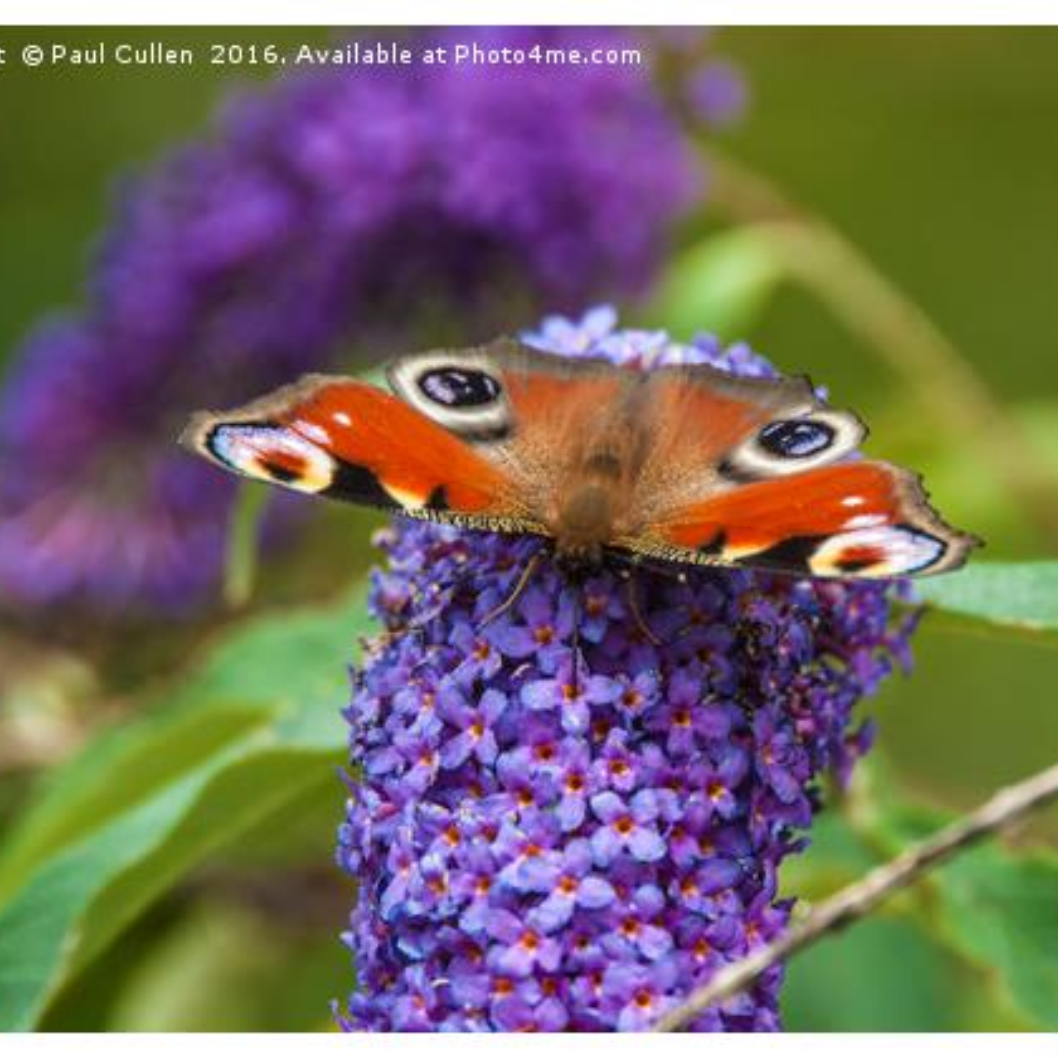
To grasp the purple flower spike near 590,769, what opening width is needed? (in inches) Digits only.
1.5
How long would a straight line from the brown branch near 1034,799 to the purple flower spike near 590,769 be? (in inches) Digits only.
1.3
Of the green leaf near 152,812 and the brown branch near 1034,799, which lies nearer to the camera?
brown branch
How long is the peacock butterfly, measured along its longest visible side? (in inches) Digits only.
2.3
